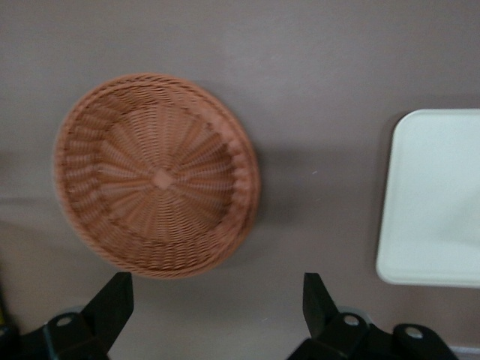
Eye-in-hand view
The off-center distance of the tray at (434, 199) from the gripper centerline is 0.296 metres to the right.
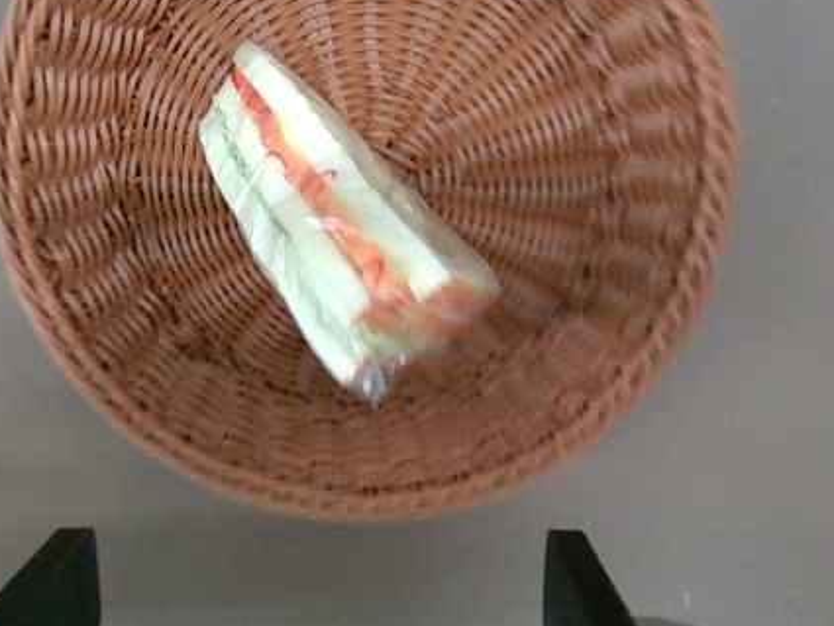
The off-center distance of the basket at (65, 71) from the gripper centerline is 0.113 metres to the left.
